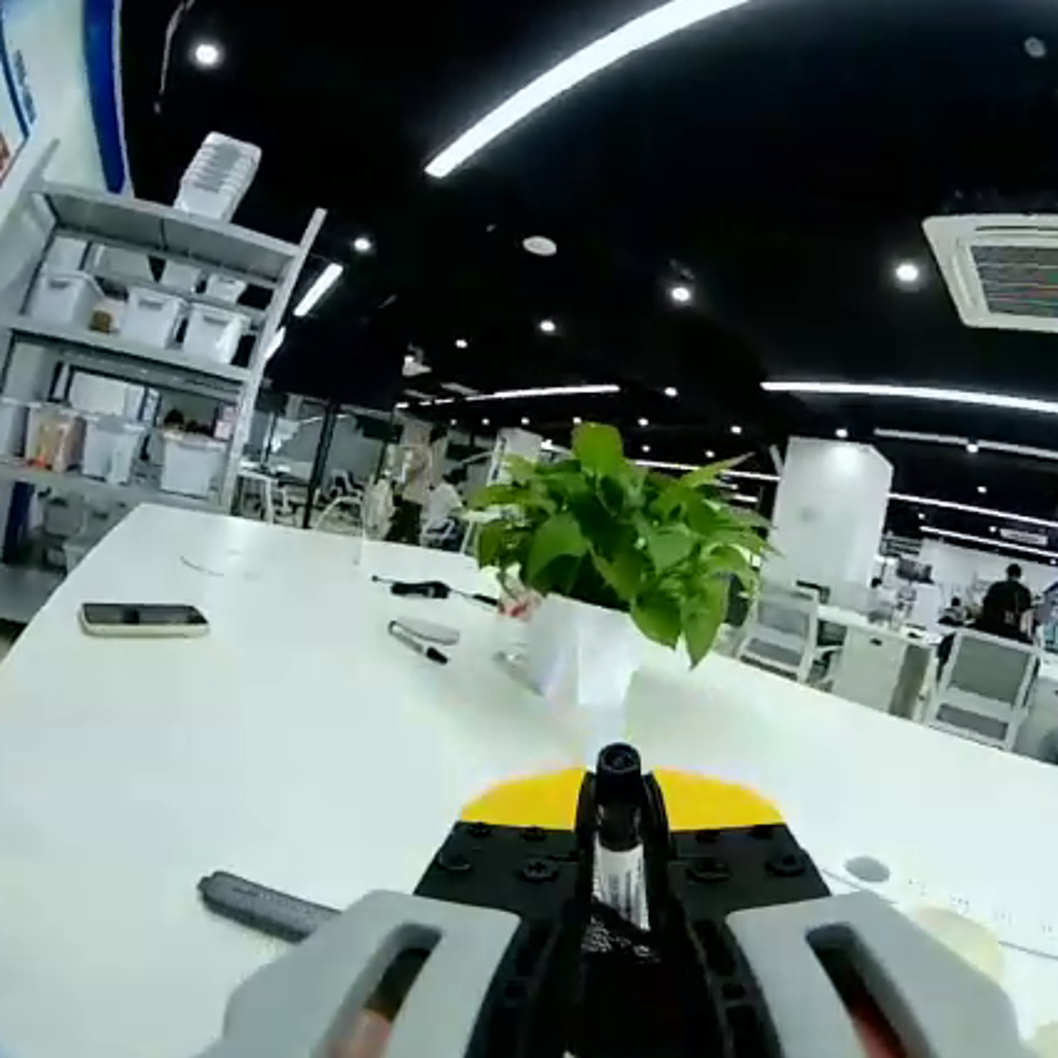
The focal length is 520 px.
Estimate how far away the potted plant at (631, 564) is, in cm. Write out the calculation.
True size ≈ 25.4 cm
Opposite edges: (574, 439), (669, 647)
Size in the image = √((669 - 574)² + (647 - 439)²) = 229 px
Distance = focal length · true size / size in the image = 520 · 25.4 / 229 = 57.7 cm
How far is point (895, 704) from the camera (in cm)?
274.0
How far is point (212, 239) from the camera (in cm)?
146.9
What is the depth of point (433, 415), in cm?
493.0
